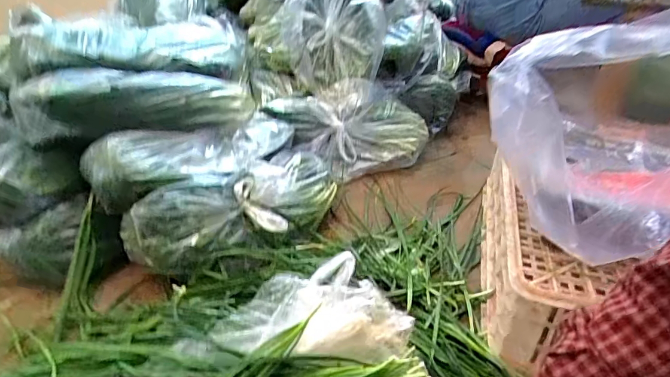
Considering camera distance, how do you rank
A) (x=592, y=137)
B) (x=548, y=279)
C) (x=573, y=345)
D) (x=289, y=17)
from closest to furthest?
(x=573, y=345) → (x=548, y=279) → (x=592, y=137) → (x=289, y=17)

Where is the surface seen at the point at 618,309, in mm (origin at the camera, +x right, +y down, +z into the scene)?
(213, 91, 320)

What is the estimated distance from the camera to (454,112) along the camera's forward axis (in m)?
1.361

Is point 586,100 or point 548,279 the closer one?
point 548,279

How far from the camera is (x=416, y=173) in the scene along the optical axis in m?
1.109

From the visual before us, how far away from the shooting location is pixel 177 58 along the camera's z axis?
0.888 m

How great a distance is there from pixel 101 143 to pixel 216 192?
226 mm

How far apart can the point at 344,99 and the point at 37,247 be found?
75.5cm

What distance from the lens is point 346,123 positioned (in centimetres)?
111.5

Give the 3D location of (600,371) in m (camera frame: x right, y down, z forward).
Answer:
(0.190, 0.131, 0.305)

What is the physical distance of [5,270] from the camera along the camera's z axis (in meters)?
0.803

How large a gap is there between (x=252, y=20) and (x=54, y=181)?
0.771 metres

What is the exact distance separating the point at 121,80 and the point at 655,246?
0.864 meters

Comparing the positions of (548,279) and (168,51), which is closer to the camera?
(548,279)

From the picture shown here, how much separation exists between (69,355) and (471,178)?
2.887ft

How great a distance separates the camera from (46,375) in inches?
22.81

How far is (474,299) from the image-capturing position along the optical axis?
29.61 inches

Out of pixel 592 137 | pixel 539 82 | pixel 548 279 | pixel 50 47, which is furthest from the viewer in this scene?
pixel 50 47

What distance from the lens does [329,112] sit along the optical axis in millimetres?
1116

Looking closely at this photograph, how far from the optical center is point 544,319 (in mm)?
585

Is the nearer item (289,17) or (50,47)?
(50,47)

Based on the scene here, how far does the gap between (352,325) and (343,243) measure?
0.342 metres

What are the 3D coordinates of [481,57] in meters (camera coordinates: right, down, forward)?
(0.481, -0.430, 1.402)
